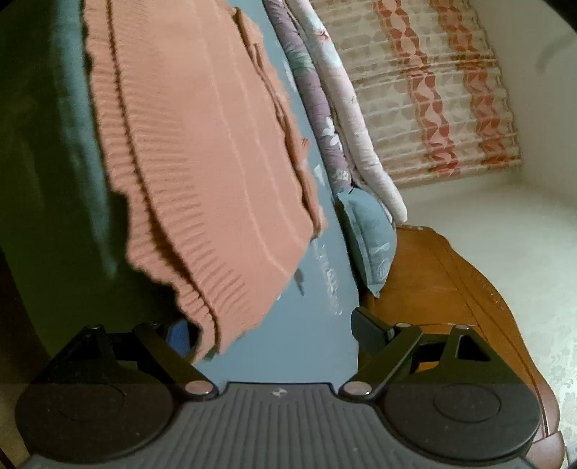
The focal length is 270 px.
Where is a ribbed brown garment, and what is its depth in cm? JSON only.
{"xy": [203, 149], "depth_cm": 19.6}
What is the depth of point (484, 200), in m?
2.02
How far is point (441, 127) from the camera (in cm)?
209.4
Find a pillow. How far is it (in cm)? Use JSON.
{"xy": [371, 236], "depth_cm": 98.6}
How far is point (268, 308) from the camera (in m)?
0.23
